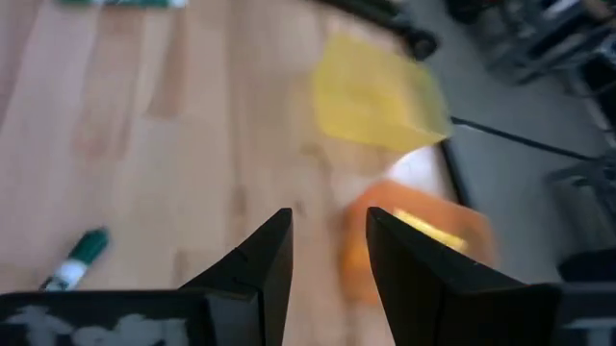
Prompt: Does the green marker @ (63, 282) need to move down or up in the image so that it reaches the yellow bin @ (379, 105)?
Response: up

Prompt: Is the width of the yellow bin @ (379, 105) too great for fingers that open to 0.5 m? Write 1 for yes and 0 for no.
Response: 0

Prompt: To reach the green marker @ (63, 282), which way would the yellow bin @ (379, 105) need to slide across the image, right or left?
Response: left

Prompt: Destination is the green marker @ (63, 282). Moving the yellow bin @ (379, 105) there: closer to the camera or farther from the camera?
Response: closer

